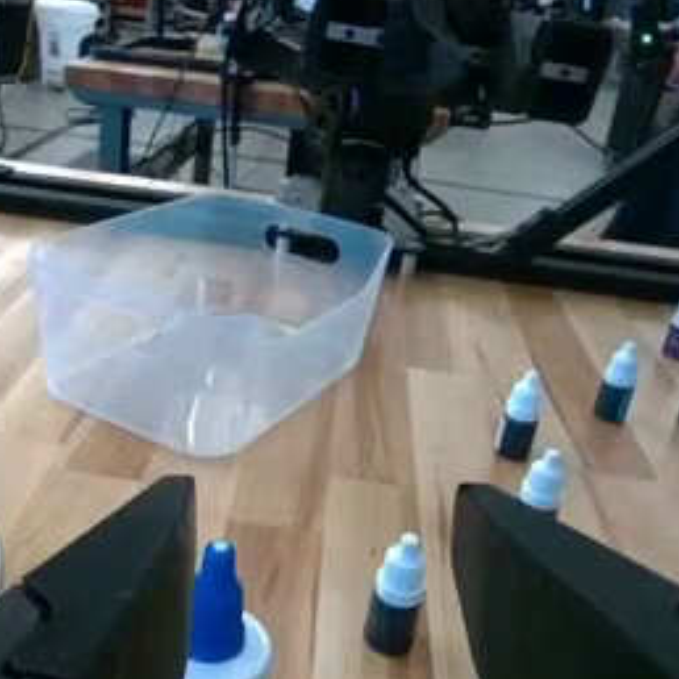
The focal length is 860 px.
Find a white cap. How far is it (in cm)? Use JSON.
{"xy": [401, 577], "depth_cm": 31.2}
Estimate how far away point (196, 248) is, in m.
0.614
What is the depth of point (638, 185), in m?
0.714
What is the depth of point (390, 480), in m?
0.438
